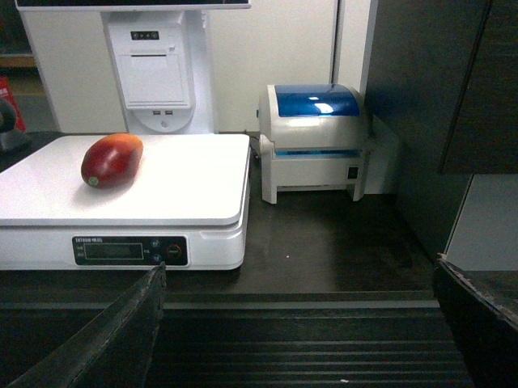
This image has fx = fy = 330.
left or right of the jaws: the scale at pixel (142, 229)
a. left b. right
a
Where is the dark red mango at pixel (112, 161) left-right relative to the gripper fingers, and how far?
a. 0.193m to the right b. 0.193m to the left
b
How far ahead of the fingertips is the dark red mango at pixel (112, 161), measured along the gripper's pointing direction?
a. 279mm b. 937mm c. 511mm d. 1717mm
a
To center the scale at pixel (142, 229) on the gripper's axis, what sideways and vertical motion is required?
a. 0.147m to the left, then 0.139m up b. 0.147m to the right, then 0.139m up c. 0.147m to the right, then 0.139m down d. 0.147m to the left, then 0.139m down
d
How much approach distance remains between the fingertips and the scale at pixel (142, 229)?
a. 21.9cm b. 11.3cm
a
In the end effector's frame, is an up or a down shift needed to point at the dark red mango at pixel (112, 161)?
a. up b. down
b
